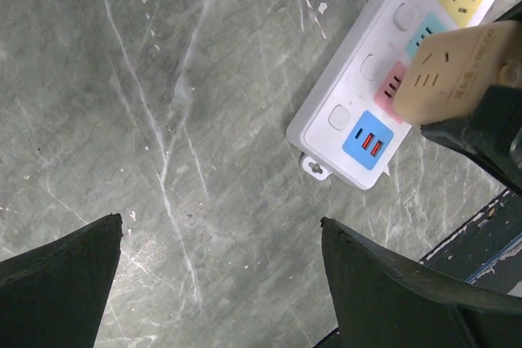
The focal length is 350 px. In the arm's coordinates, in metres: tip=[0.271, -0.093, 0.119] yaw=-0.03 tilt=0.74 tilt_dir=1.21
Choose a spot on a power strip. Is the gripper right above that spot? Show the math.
Power strip: pixel (347, 130)
Going straight down, the gripper lands at: (183, 177)
Error right in the picture ≈ 0.114 m
Error up in the picture ≈ 0.035 m
Picture right, in the arm's axes = (cos(yaw), sin(yaw)) = (cos(-0.03), sin(-0.03)) = (1.000, -0.030)
Picture up, in the arm's axes = (-sin(yaw), cos(yaw)) = (0.030, 1.000)
Move = error right * picture right + error up * picture up = 0.114 * (1.000, -0.030) + 0.035 * (0.030, 1.000) = (0.115, 0.032) m
New position = tip + move = (0.271, -0.093) + (0.115, 0.032) = (0.386, -0.061) m
Length of the move = sqrt(0.115^2 + 0.032^2) = 0.119 m
Lined up (within 0.02 m)? 0.119 >= 0.02, so no
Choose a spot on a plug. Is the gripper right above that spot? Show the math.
Plug: pixel (463, 60)
Going straight down, the gripper lands at: (183, 177)
Error right in the picture ≈ 0.142 m
Error up in the picture ≈ 0.076 m
Picture right, in the arm's axes = (cos(yaw), sin(yaw)) = (cos(-0.03), sin(-0.03)) = (1.000, -0.030)
Picture up, in the arm's axes = (-sin(yaw), cos(yaw)) = (0.030, 1.000)
Move = error right * picture right + error up * picture up = 0.142 * (1.000, -0.030) + 0.076 * (0.030, 1.000) = (0.144, 0.072) m
New position = tip + move = (0.271, -0.093) + (0.144, 0.072) = (0.415, -0.021) m
Length of the move = sqrt(0.144^2 + 0.072^2) = 0.161 m
Lined up (within 0.02 m)? 0.161 >= 0.02, so no
